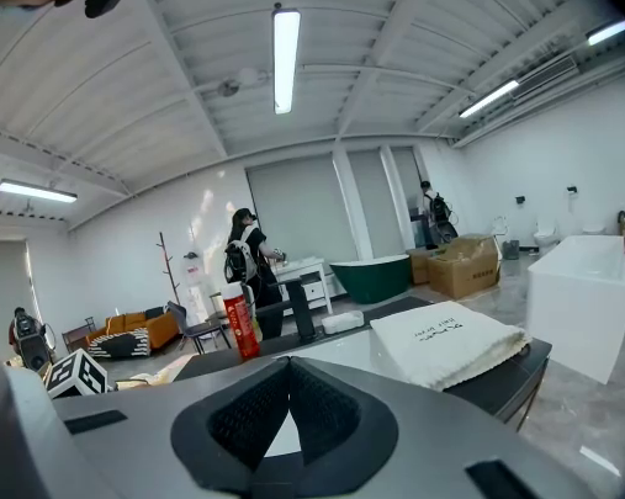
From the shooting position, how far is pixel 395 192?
11.226 ft

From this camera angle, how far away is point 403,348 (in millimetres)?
357

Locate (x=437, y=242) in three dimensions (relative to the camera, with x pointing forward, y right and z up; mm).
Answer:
(3138, 2275, 169)

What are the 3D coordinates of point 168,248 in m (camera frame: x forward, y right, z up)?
(2.603, -2.414, 0.067)

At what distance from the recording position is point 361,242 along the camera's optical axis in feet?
10.481

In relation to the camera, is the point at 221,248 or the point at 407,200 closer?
the point at 221,248

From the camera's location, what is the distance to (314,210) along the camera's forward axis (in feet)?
10.502

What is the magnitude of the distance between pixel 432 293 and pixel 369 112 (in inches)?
116.37

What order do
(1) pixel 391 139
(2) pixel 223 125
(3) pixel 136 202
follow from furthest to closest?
1. (1) pixel 391 139
2. (3) pixel 136 202
3. (2) pixel 223 125

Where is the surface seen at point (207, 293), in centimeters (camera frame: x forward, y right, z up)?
(262.3, -166.5, -69.2)

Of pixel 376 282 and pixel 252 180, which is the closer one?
pixel 376 282

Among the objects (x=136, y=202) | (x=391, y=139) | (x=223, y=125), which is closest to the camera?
(x=223, y=125)

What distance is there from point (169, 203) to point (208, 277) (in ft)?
4.864

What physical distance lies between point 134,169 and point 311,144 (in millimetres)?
2944

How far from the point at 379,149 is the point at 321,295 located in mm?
3041

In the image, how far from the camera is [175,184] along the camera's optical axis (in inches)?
104.85

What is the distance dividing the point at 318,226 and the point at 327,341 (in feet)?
9.176

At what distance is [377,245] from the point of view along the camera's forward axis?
3.361 m

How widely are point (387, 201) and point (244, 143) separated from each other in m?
2.724

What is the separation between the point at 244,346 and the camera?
18.25 inches

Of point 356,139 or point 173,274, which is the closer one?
point 173,274

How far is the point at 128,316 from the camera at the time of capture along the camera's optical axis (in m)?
2.330

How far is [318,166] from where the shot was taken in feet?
10.674
